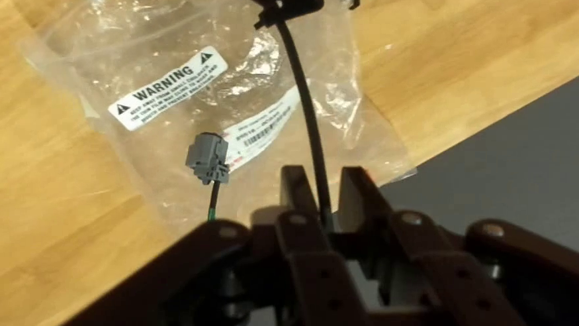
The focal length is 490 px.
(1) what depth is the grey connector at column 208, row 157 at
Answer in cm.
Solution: Close to 38.6cm.
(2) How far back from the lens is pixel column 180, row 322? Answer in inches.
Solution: The depth is 3.8in.
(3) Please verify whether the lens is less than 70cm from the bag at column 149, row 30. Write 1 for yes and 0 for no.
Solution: 1
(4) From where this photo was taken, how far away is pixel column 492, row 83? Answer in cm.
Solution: 46.7cm or so.
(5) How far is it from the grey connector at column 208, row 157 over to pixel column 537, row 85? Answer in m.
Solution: My estimate is 0.324m.
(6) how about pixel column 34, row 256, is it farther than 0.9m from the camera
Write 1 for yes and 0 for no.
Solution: 0
